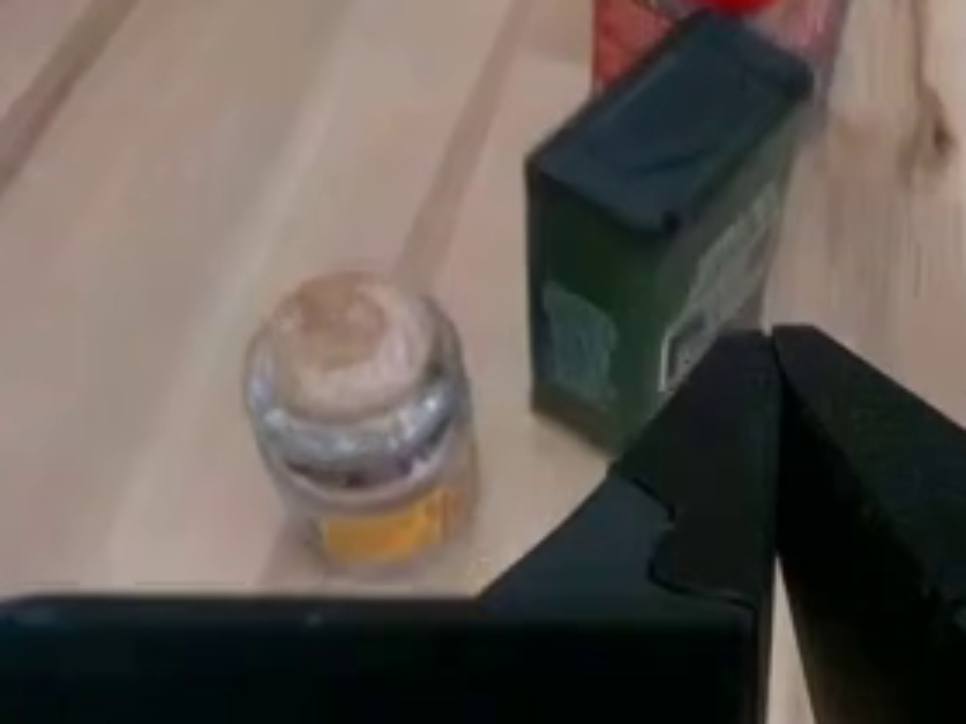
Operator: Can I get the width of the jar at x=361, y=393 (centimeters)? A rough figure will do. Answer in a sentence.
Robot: The estimated width of the jar at x=361, y=393 is 4cm.
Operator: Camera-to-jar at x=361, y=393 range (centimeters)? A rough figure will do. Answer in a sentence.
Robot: The range from the camera to the jar at x=361, y=393 is 19cm.
